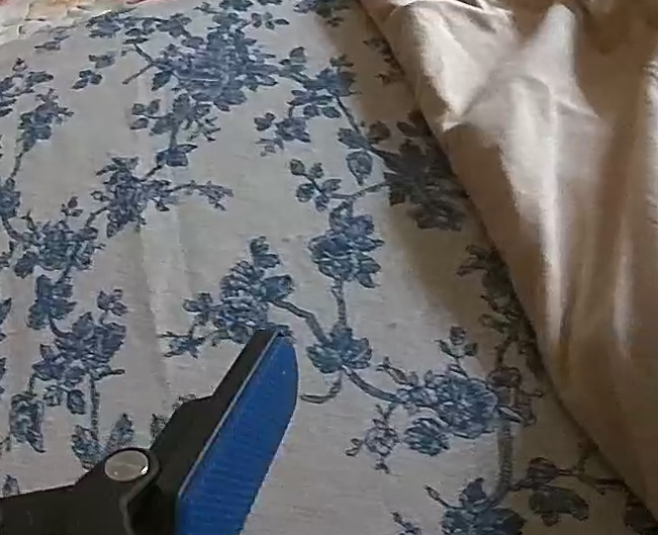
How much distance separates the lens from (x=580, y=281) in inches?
7.22

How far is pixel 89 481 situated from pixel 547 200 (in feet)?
0.561

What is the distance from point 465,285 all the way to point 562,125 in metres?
0.084

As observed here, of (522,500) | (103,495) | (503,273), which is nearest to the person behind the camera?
(103,495)

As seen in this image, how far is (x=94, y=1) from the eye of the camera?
3.167 feet

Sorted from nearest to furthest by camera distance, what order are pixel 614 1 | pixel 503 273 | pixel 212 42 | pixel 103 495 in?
1. pixel 103 495
2. pixel 503 273
3. pixel 614 1
4. pixel 212 42

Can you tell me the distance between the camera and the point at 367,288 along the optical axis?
201 mm

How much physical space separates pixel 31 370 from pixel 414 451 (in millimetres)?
123

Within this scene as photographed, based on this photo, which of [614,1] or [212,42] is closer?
[614,1]

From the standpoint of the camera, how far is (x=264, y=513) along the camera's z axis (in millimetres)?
155

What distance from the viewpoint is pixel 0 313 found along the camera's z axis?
0.203 metres

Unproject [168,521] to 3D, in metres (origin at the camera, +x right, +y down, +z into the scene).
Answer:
(-0.022, 0.033, 0.076)

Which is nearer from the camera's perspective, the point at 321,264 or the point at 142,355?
the point at 142,355

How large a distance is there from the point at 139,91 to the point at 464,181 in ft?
0.539

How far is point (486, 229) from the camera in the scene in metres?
0.211

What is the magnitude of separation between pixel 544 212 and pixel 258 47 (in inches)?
7.10

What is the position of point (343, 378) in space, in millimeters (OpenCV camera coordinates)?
(3, 32, 180)

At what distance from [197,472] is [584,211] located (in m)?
0.164

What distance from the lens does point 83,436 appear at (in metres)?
0.171

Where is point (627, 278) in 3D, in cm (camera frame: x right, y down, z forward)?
(8.8, 0.5, 17.1)

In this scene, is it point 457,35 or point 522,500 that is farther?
point 457,35

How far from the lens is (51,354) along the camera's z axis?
19.1 centimetres

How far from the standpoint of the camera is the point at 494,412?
16.9 cm
